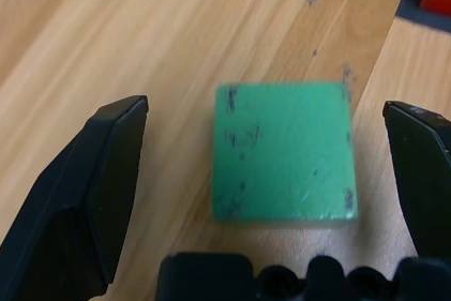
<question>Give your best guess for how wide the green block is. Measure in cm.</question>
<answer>Roughly 3.9 cm.</answer>
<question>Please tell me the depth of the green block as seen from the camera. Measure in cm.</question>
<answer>Roughly 11.8 cm.</answer>
